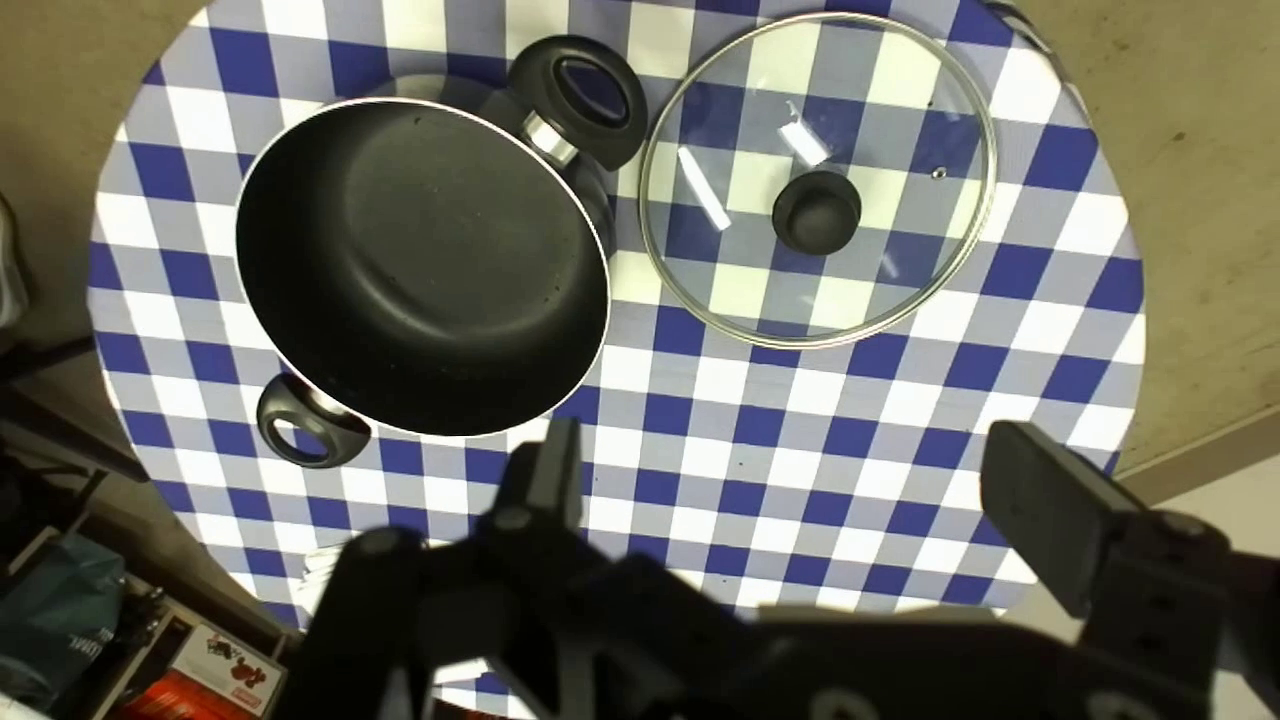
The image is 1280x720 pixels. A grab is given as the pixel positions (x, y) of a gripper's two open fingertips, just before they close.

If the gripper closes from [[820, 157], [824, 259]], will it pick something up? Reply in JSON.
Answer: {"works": true}

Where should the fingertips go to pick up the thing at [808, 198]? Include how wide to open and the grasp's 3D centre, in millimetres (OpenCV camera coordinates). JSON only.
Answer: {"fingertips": [[785, 164], [842, 256]], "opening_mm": 82, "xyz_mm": [121, -103, 507]}

